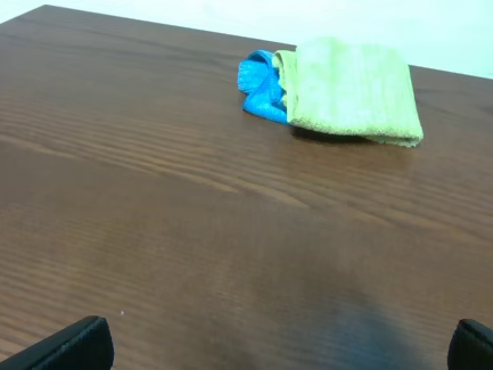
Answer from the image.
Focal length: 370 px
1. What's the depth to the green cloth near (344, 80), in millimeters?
about 388 millimeters
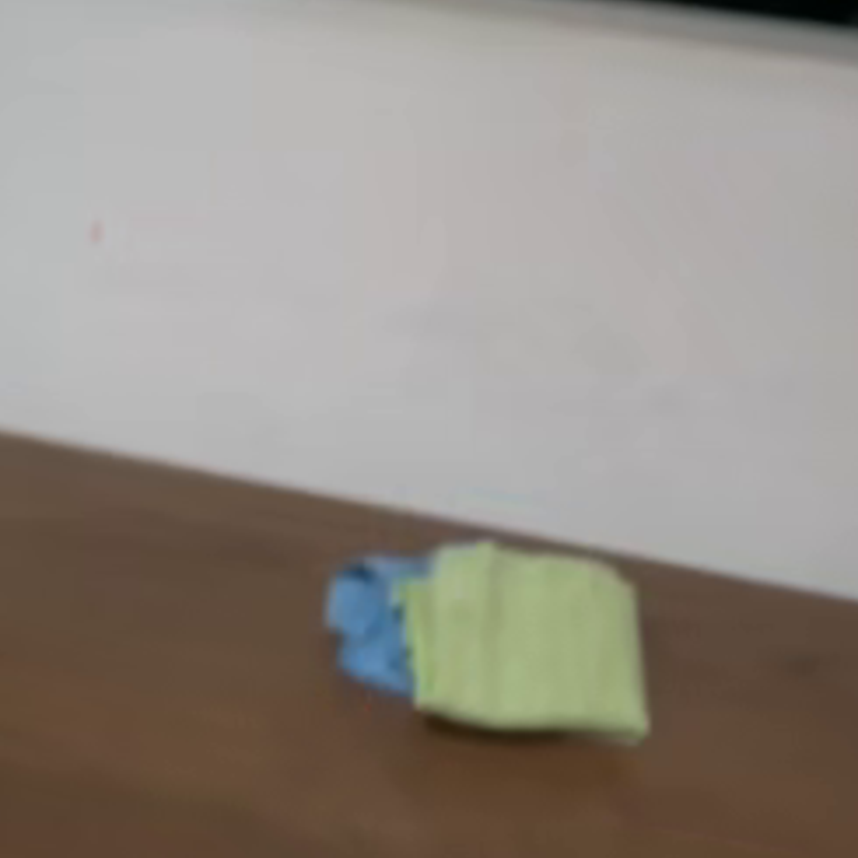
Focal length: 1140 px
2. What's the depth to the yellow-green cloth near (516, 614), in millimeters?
about 719 millimeters
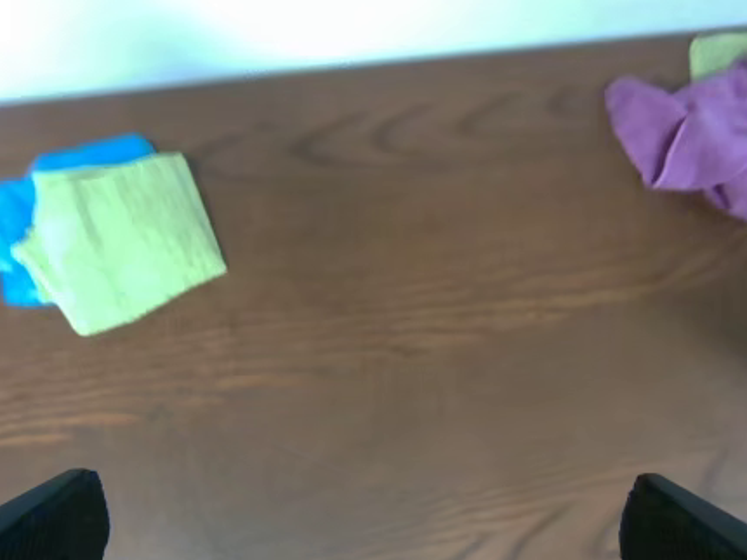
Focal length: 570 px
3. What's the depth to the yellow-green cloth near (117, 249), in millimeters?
about 496 millimeters
